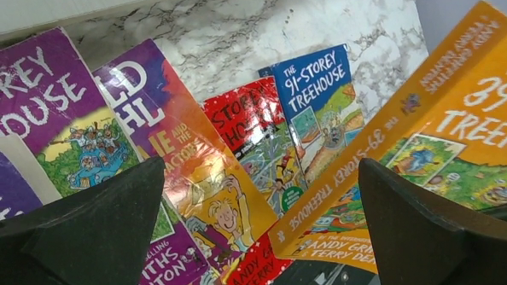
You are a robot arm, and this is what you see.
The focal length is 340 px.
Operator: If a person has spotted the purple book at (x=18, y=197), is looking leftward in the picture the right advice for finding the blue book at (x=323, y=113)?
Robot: No
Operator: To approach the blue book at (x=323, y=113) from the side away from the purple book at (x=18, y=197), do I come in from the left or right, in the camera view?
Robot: Right
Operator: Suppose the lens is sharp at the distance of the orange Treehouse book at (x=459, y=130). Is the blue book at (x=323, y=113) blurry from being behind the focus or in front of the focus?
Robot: Behind the focus
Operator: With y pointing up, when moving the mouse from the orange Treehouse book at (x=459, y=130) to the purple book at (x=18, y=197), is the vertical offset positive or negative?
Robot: Negative
